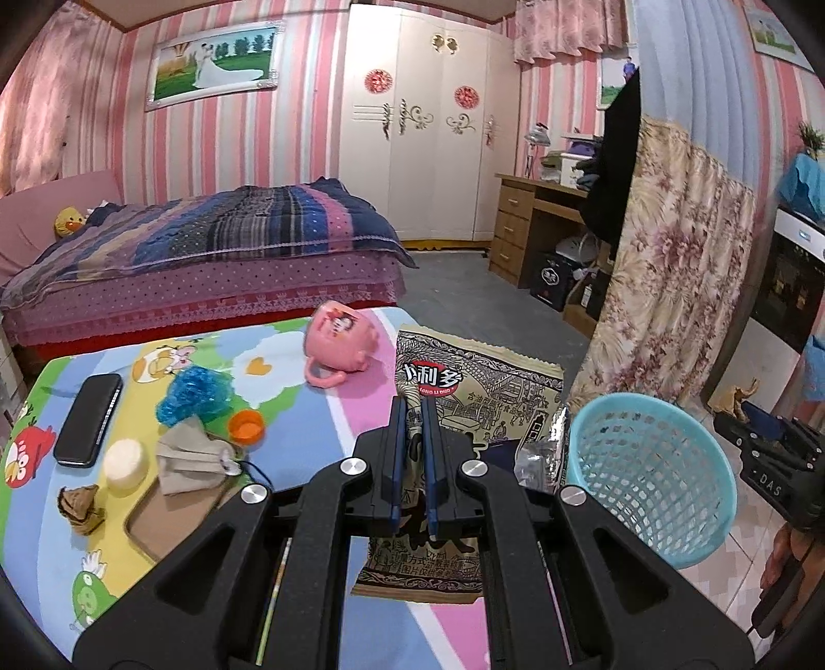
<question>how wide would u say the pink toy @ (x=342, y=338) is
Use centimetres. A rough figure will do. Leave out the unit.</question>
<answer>8</answer>
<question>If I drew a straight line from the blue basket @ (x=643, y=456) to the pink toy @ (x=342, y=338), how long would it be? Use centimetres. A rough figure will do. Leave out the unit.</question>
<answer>45</answer>
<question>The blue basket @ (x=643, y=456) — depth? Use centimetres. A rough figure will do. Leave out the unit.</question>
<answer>35</answer>
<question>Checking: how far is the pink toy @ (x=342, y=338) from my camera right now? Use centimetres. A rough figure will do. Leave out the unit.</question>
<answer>35</answer>
